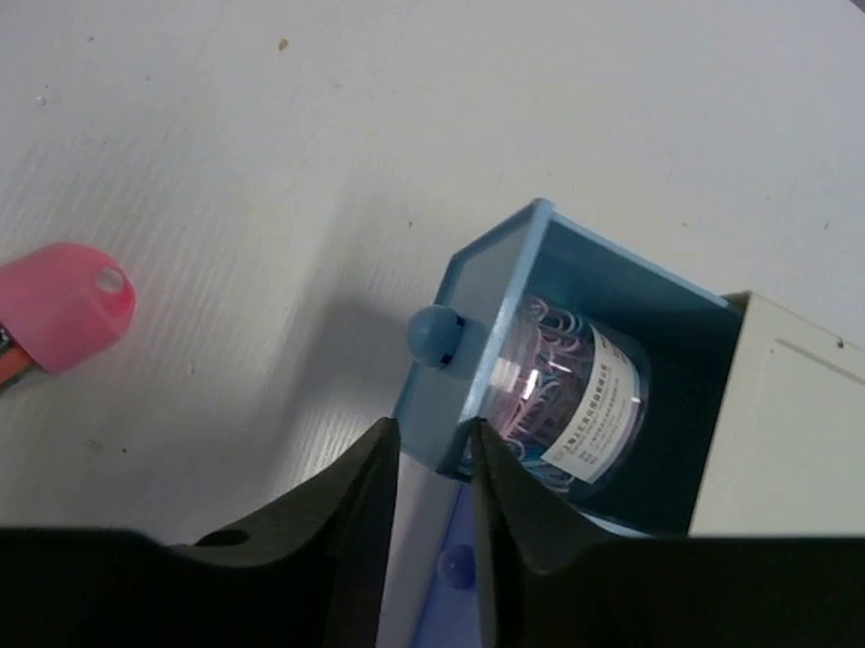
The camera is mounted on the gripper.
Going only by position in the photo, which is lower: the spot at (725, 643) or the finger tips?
the spot at (725, 643)
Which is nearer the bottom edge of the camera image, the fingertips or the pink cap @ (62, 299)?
the fingertips
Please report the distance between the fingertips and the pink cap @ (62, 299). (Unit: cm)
15.3
